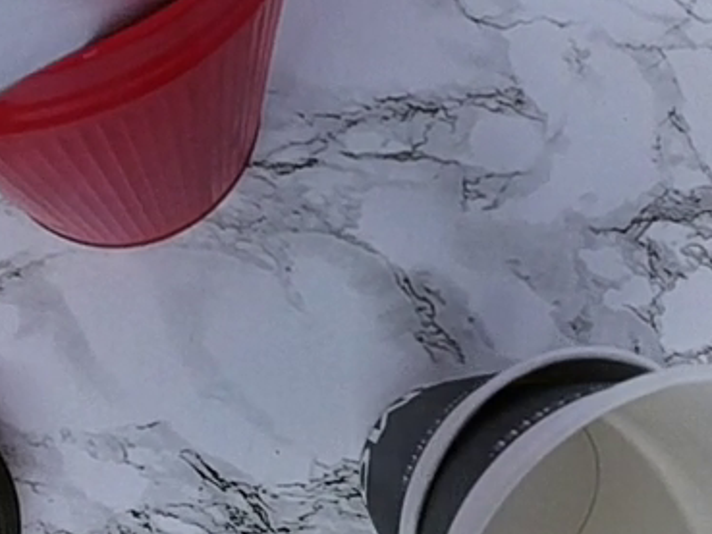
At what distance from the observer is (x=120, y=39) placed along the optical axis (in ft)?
0.294

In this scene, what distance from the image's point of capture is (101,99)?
10.5 centimetres

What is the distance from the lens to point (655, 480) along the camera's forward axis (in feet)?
0.516

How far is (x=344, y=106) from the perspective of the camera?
0.847 ft

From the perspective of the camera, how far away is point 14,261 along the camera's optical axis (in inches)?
8.84

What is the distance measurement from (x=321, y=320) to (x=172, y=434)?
6.9 cm

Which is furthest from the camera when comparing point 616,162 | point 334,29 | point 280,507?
point 616,162

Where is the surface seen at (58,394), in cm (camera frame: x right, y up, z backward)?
(-10.8, -4.5, -22.2)

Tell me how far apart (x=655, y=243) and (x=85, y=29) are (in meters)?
0.263

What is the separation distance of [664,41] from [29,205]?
0.295 metres

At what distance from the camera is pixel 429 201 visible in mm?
261

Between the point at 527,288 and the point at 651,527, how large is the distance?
0.415 feet

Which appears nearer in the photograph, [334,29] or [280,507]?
[280,507]

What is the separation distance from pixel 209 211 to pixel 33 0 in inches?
6.90

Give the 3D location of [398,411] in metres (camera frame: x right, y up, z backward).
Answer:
(0.014, -0.050, -0.225)

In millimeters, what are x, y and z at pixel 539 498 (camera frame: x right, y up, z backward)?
(53, -69, -184)

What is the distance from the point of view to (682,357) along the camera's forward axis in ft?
0.910

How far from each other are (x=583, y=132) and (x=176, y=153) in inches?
7.69

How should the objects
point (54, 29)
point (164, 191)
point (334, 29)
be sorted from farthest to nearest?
1. point (334, 29)
2. point (164, 191)
3. point (54, 29)

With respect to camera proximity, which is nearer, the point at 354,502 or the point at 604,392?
the point at 604,392

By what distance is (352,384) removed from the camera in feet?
0.805

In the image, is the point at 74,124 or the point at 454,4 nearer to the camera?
the point at 74,124

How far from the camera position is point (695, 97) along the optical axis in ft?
0.981
